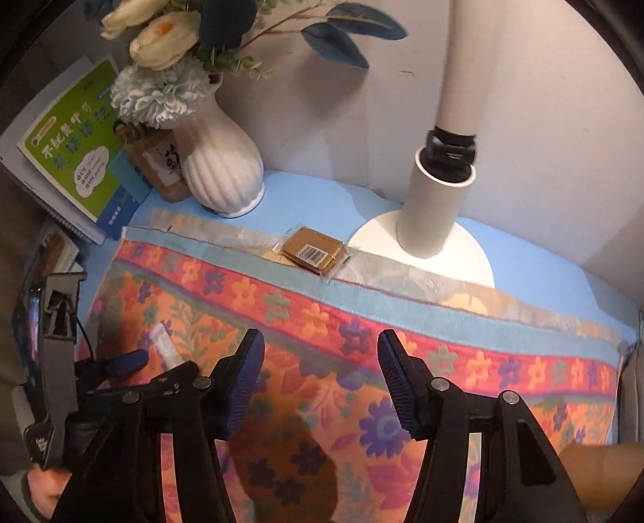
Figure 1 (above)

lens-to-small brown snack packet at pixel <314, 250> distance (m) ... 0.23
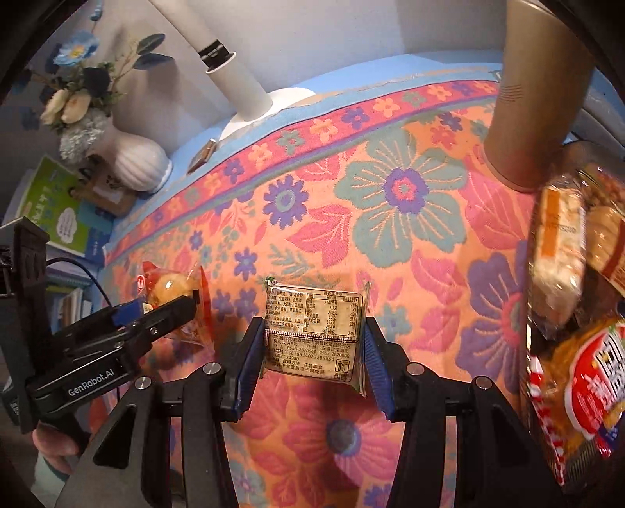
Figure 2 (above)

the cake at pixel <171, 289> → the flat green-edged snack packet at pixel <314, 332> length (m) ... 0.11
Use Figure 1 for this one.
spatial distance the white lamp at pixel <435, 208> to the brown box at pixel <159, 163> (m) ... 0.33
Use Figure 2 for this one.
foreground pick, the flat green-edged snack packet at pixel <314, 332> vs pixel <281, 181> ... flat green-edged snack packet at pixel <314, 332>
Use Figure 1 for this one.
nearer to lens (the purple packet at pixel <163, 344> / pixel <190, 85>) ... pixel <190, 85>
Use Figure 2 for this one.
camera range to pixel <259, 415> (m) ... 0.18
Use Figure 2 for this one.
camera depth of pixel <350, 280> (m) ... 0.19
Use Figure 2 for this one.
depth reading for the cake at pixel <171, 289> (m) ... 0.15
